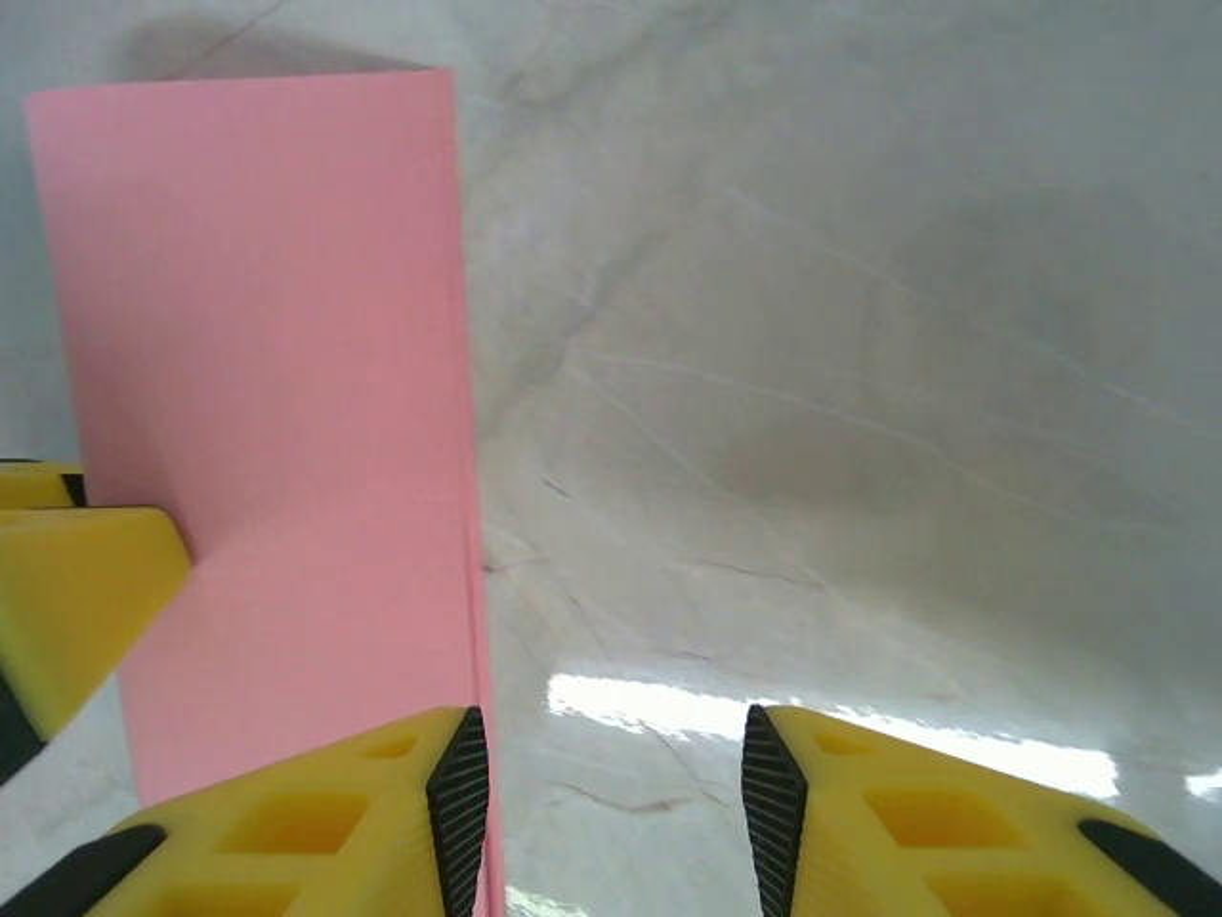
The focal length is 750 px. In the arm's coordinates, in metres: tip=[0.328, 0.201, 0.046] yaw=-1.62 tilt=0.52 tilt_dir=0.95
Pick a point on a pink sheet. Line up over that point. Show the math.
Pink sheet: pixel (256, 249)
Spot straight below the gripper: (708, 634)
Gap right in the image ≈ -0.085 m
Gap up in the image ≈ 0.067 m
Image right, in the arm's axes = (cos(yaw), sin(yaw)) = (cos(-1.62), sin(-1.62)) = (-0.049, -0.999)
Image up, in the arm's axes = (-sin(yaw), cos(yaw)) = (0.999, -0.049)
Move = gap right * image right + gap up * image up = -0.085 * (-0.049, -0.999) + 0.067 * (0.999, -0.049) = (0.071, 0.082) m
New position = tip + move = (0.328, 0.201) + (0.071, 0.082) = (0.399, 0.283) m
Distance to move = sqrt(0.071^2 + 0.082^2) = 0.108 m
Lined up before the move (within 0.02 m)? 0.108 >= 0.02, so no
